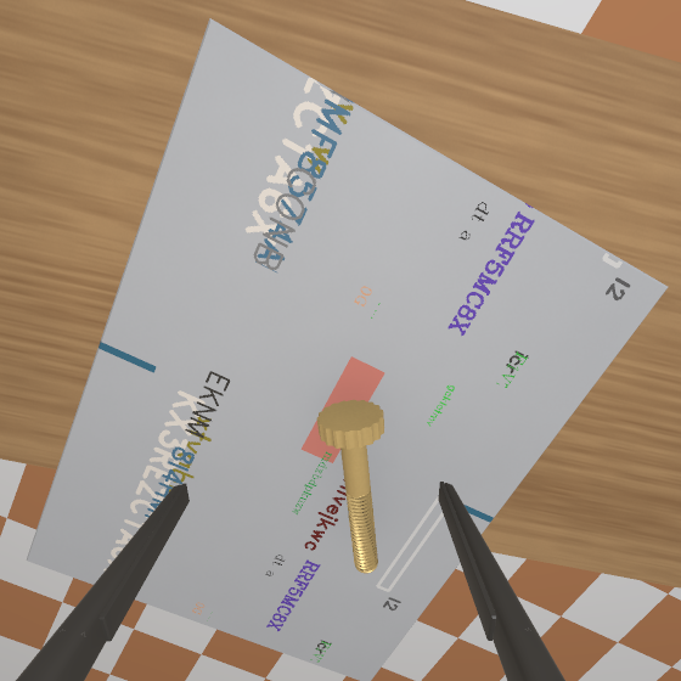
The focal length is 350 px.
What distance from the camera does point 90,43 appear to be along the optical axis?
137 mm

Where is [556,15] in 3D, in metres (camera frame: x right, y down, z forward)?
(0.083, -0.126, 0.135)

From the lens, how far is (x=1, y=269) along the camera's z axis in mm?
161

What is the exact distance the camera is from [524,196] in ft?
0.50

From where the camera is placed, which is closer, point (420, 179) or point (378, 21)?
point (420, 179)

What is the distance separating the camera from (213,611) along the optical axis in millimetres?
133

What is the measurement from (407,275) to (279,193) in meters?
0.04

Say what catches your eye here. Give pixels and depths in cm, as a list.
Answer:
- box (305,316): 10.3 cm
- bolt (349,433): 9.2 cm

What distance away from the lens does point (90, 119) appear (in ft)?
0.47

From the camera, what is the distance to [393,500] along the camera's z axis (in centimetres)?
12.0

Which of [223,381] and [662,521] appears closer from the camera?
[223,381]

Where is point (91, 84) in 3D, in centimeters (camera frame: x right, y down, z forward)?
(-10.0, -10.3, 14.1)

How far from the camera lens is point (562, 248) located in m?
0.10

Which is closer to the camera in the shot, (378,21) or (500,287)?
(500,287)

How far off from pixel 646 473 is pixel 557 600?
0.314 ft

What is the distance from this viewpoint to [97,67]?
0.14 m

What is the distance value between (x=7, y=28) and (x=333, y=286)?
0.17 meters

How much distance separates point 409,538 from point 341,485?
0.03 metres
